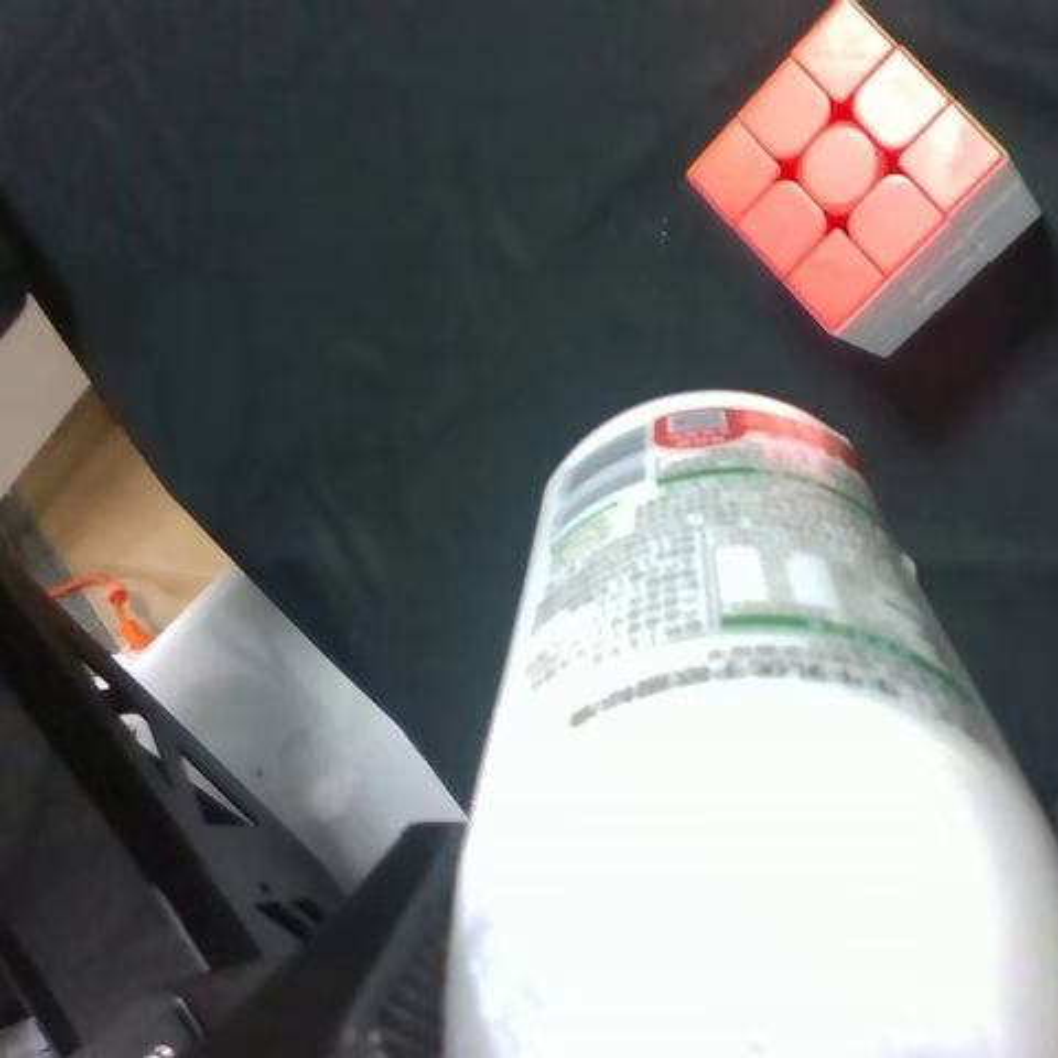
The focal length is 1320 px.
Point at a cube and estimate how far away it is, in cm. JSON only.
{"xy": [860, 181], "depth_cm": 31.2}
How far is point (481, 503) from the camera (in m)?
0.42
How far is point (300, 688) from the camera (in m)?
0.62
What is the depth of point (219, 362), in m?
0.45
